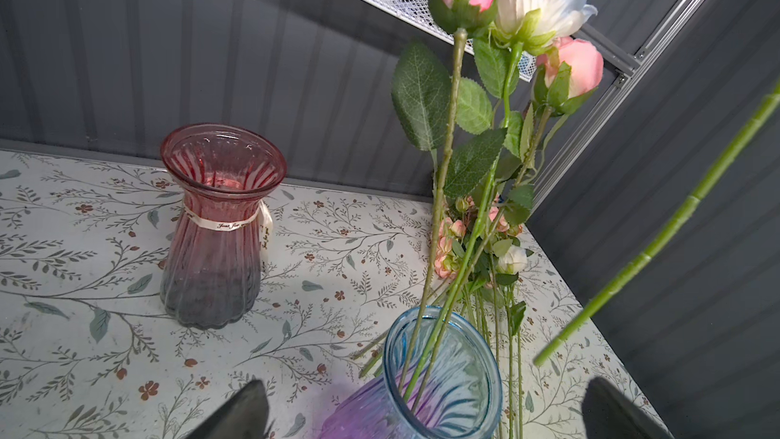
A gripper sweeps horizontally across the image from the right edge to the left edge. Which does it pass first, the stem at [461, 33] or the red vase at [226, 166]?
The stem.
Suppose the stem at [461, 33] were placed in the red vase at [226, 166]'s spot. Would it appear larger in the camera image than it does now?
No.
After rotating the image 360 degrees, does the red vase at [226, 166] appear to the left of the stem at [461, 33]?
Yes.
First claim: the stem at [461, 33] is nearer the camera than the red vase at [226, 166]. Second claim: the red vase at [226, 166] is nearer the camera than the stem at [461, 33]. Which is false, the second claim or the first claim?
The second claim.
